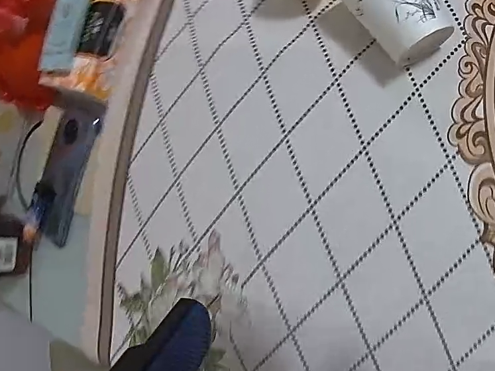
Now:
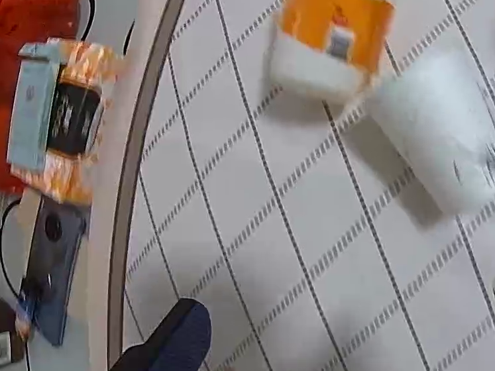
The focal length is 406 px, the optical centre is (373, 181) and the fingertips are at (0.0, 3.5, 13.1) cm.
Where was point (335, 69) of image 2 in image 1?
out of view
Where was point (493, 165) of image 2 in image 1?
[427, 10]
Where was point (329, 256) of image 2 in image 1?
[304, 114]
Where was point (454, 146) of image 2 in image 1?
out of view
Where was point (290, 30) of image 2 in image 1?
out of view
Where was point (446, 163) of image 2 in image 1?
[389, 9]
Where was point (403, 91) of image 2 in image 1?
out of view
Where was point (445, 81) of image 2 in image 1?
out of view
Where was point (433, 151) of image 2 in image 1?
[379, 3]
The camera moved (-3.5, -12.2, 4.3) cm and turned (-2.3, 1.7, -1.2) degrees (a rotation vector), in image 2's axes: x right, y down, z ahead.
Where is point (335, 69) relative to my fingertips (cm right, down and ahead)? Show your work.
Match in image 1: out of view, so can't triangulate
Depth ≈ 23.0 cm
Right of the camera ≈ -2.2 cm
Down from the camera ≈ -6.5 cm
Offset = (right, down, depth) - fingertips = (-2.2, -6.5, 23.0) - (0.0, 3.5, 13.1) = (-2.2, -10.0, 9.9) cm
If I closed now, would that point be between the fingertips? no
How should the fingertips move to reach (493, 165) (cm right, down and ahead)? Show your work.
Match in image 1: (427, 10)
Lens distortion: too large to triangulate
Depth ≈ 22.1 cm
Right of the camera ≈ 6.7 cm
Down from the camera ≈ -0.9 cm
Offset = (right, down, depth) - fingertips = (6.7, -0.9, 22.1) - (0.0, 3.5, 13.1) = (6.7, -4.4, 9.0) cm
If I closed now, would that point be between the fingertips? no
